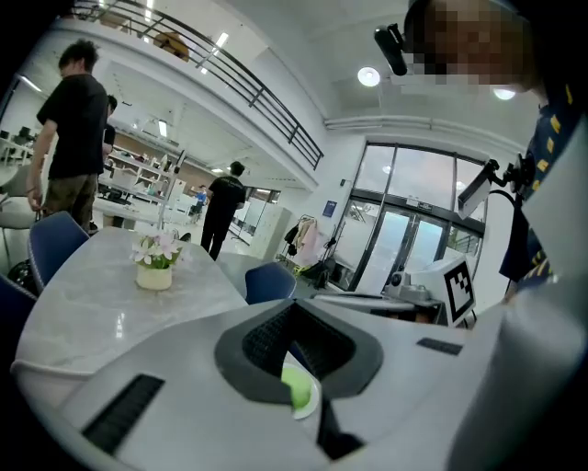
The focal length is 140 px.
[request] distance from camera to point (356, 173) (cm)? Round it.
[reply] I'd estimate 361 centimetres.
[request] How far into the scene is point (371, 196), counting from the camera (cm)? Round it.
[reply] Roughly 333 centimetres.
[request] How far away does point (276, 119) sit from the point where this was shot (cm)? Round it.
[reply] Roughly 273 centimetres from the viewpoint.
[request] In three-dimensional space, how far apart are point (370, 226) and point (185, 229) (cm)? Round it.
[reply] About 542 centimetres.
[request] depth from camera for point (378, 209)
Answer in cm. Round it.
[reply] Its depth is about 316 centimetres.
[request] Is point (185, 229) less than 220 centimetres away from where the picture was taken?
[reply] no
